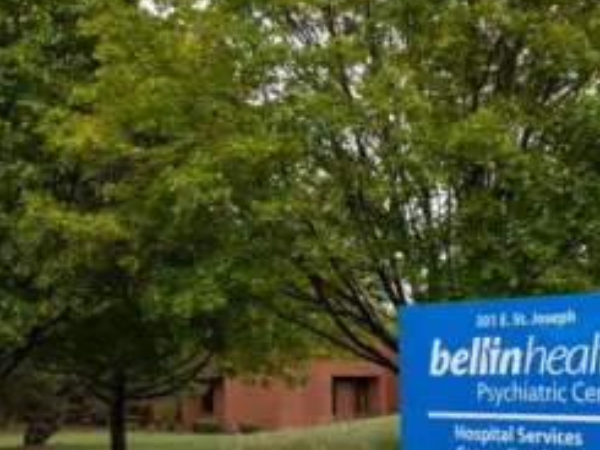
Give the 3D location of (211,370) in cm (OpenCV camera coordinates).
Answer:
(-229, 381, 3294)

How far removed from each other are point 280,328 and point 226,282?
5308 mm

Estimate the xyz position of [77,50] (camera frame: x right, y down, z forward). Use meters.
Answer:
(-3.31, -2.63, 18.69)

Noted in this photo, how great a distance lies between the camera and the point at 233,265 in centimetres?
1552

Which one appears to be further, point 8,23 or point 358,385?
point 358,385

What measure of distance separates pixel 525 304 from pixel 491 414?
3.50 ft

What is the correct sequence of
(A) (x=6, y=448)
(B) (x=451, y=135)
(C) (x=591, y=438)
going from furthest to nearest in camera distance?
(A) (x=6, y=448)
(B) (x=451, y=135)
(C) (x=591, y=438)

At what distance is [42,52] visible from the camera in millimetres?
18064

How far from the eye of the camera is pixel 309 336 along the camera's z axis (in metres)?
23.7

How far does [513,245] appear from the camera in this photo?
47.8 feet

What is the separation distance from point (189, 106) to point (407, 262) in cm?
337

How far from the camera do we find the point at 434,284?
15.9 m

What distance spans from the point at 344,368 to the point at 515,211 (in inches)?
1287

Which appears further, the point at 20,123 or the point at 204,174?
the point at 20,123

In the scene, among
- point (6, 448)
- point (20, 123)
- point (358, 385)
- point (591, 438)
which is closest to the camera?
point (591, 438)

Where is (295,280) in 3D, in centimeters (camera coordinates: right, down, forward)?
(-7, 73, 1681)

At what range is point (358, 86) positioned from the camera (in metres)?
15.0

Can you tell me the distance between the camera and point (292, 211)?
14.9 m

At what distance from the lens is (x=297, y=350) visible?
24.6 meters

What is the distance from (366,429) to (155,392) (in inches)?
607

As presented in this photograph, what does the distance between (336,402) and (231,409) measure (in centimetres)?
389

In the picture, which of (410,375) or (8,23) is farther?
(8,23)

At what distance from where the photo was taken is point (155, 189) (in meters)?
15.6
